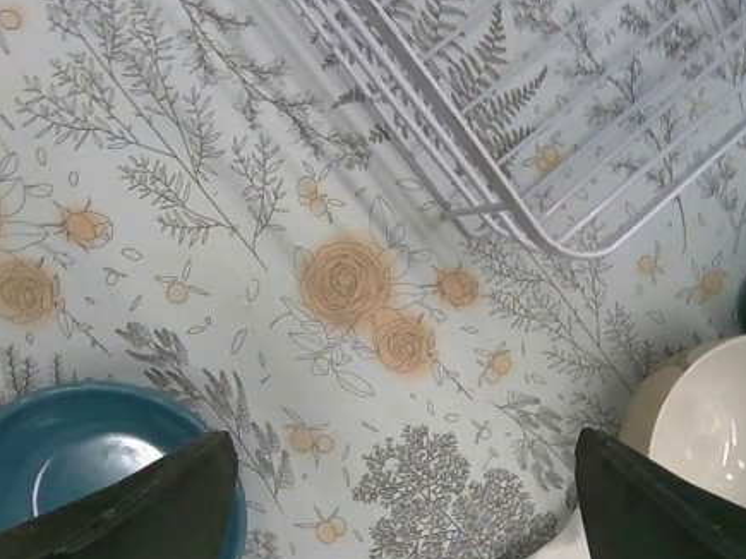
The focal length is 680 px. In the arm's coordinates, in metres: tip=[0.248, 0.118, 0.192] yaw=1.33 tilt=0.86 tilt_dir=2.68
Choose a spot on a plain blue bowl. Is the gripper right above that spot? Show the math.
Plain blue bowl: at (64, 443)
Where the gripper would land: (315, 384)
Offset right in the image: about -0.109 m
Offset up in the image: about -0.024 m
Image right, in the arm's axes = (cos(yaw), sin(yaw)) = (cos(1.33), sin(1.33)) = (0.238, 0.971)
Image up, in the arm's axes = (-sin(yaw), cos(yaw)) = (-0.971, 0.238)
Move = offset right * image right + offset up * image up = -0.109 * (0.238, 0.971) + (-0.024) * (-0.971, 0.238) = (-0.003, -0.112) m
Target = tip + move = (0.248, 0.118) + (-0.003, -0.112) = (0.245, 0.006) m
Length of the move = sqrt((-0.003)^2 + (-0.112)^2) = 0.112 m
Lined up (within 0.02 m)? 0.112 >= 0.02, so no
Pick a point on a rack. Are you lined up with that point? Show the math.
Rack: at (556, 100)
Where the gripper would land: (315, 384)
Offset right in the image: about 0.122 m
Offset up in the image: about 0.143 m
Image right, in the arm's axes = (cos(yaw), sin(yaw)) = (cos(1.33), sin(1.33)) = (0.238, 0.971)
Image up, in the arm's axes = (-sin(yaw), cos(yaw)) = (-0.971, 0.238)
Move = offset right * image right + offset up * image up = 0.122 * (0.238, 0.971) + 0.143 * (-0.971, 0.238) = (-0.110, 0.152) m
Target = tip + move = (0.248, 0.118) + (-0.110, 0.152) = (0.138, 0.270) m
Length of the move = sqrt((-0.110)^2 + 0.152^2) = 0.188 m
Lined up (within 0.02 m)? 0.188 >= 0.02, so no
